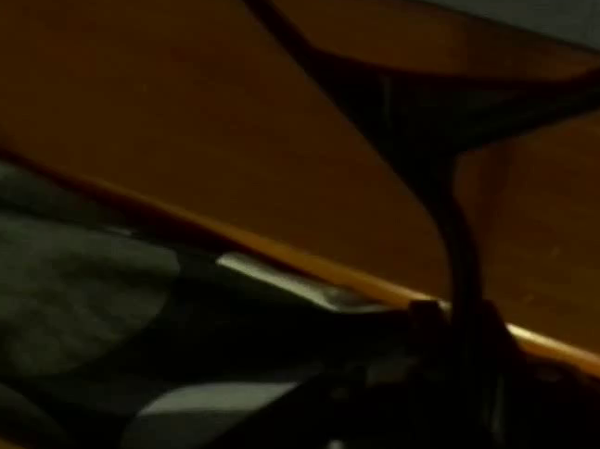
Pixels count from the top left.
Point (x=566, y=147) sits 204 millimetres from the camera.
Going straight from point (x=298, y=90) to point (x=263, y=44) covers 19 millimetres.
Point (x=580, y=324) is farther from the camera than point (x=501, y=405) by 68 millimetres.
